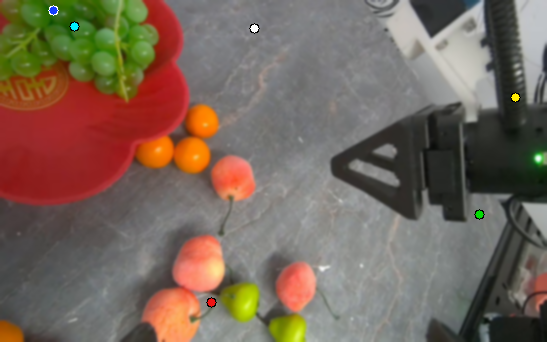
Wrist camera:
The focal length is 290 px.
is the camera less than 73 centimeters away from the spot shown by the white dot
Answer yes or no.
Yes
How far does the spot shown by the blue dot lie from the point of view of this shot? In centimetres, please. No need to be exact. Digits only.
25
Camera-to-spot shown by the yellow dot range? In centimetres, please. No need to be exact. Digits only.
14
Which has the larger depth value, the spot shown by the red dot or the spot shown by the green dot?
spot shown by the green dot
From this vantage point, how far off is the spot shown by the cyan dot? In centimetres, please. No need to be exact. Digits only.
25
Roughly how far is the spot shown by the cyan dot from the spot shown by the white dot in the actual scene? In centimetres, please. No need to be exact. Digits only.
22
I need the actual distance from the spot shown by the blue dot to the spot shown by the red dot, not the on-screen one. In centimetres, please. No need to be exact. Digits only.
27
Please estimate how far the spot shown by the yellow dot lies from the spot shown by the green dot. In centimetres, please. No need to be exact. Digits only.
44
